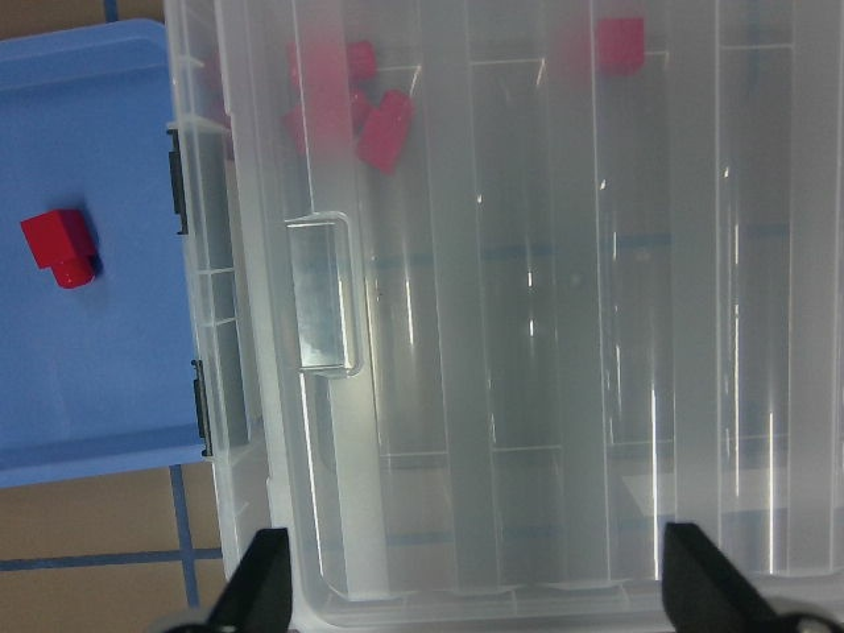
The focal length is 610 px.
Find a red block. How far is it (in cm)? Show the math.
Location: (57, 234)
Opposite edges: (48, 213), (77, 285)
Size in pixels = √((77 − 48)² + (285 − 213)²) = 78 px
Actual size ≈ 5.6 cm
Distance from the camera = focal length × actual size ÷ size in pixels = 610 × 5.6 ÷ 78 = 43.8 cm
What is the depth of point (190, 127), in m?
0.29
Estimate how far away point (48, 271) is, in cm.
48.4
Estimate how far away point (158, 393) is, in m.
0.49
